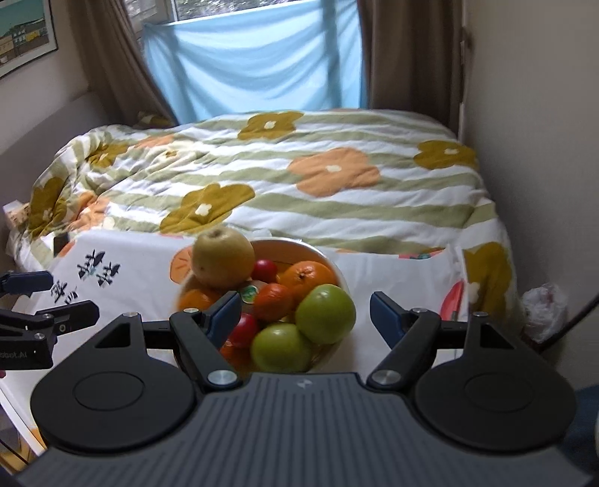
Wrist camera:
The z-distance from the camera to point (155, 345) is 81mm.
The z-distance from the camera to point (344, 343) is 276mm.
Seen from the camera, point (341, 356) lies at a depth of 266mm.
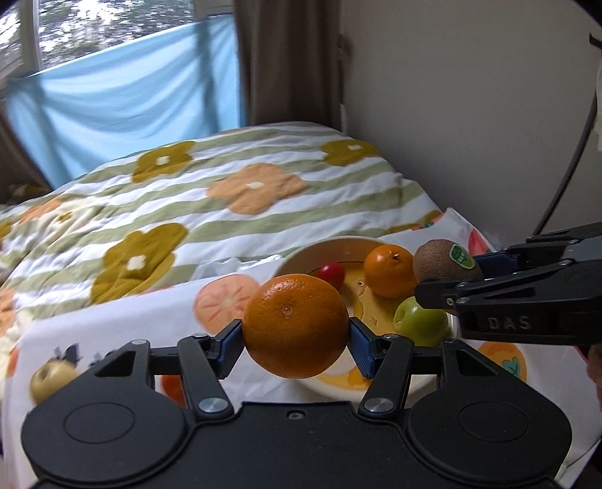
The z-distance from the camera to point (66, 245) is 674mm.
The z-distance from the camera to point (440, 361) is 86mm.
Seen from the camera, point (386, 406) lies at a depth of 61mm.
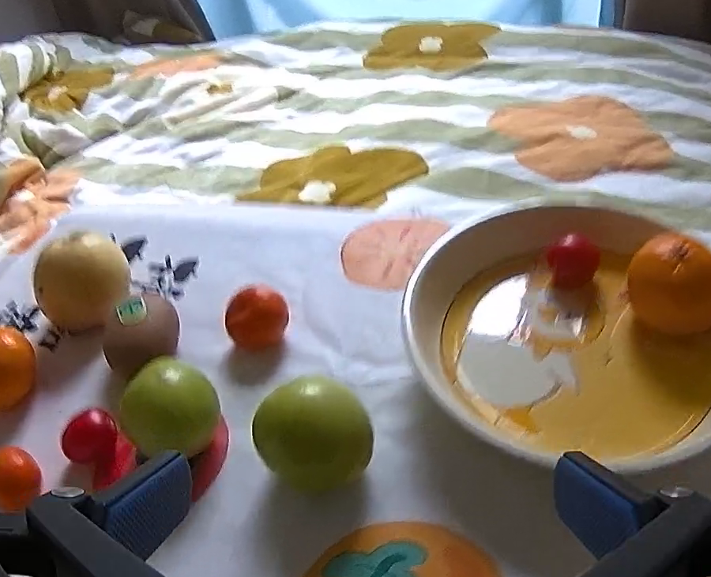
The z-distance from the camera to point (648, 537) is 73mm.
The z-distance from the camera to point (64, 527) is 76mm.
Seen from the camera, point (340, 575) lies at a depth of 241mm.
